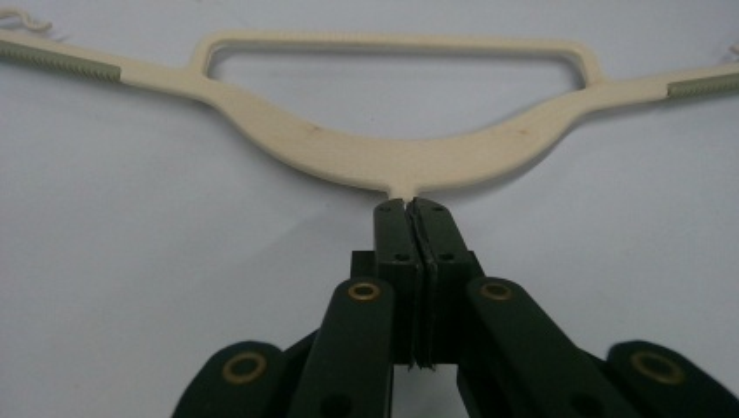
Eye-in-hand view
sensor-to-spot at pixel x=581, y=340 distance (cm)	10.6
further back: the spot at pixel x=136, y=354 or the spot at pixel x=502, y=37	spot at pixel x=502, y=37
the spot at pixel x=415, y=326 distance to camera (cm)	7.8
the spot at pixel x=572, y=218 depth (cm)	12.3
the spot at pixel x=75, y=134 depth value (cm)	13.2
depth to the spot at pixel x=239, y=277 (cm)	11.3
